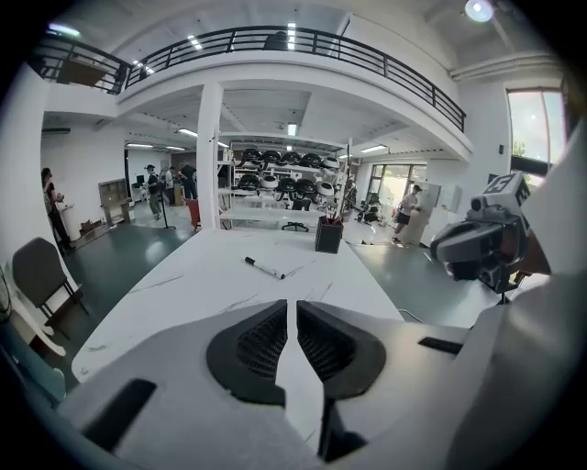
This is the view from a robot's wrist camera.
Tell me the distance between the camera and the white square column at <208, 155>. Answer in meters.
Answer:
roughly 1.64 metres
Is the spot at pixel <400, 188> more than 2 metres from where the picture was taken?
Answer:
yes
How much distance separates the camera from the spot at pixel <383, 210>, in meters?
Answer:
roughly 4.32 metres
What's the distance to the spot at pixel <421, 249> from the camera position, in meters?
Answer:
roughly 2.69 metres
Please compare the spot at pixel <272, 186> and the spot at pixel <300, 120> and say which is nearer to the camera.
Answer:
the spot at pixel <272, 186>
Next: the spot at pixel <343, 111> or the spot at pixel <272, 250>, which is closer to the camera?
Answer:
the spot at pixel <272, 250>
